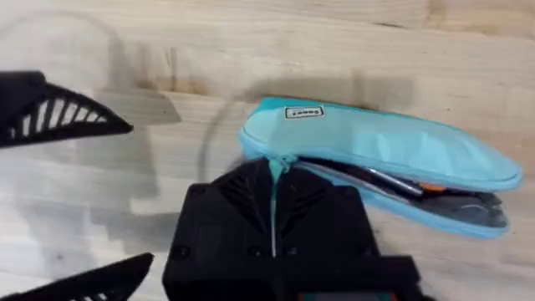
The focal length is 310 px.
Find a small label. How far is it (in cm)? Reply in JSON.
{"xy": [296, 112], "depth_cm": 26.1}
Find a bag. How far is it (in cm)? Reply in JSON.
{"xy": [426, 172], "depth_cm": 23.1}
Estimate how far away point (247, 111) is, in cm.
31.8
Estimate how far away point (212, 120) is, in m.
0.321
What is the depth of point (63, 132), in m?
0.192
